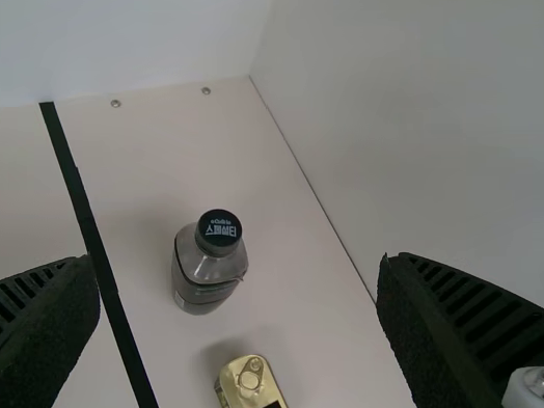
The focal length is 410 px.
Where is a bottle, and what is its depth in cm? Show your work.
Position in the image: (207, 278)
Endpoints: (172, 260), (247, 260)
Apparent size = 247 − 172 = 75 px
Actual size ≈ 7.1 cm
Depth = focal length × actual size / apparent size = 410 × 7.1 / 75 = 38.8 cm
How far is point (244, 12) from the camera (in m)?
0.57
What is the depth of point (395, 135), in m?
0.46
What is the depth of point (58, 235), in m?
0.48
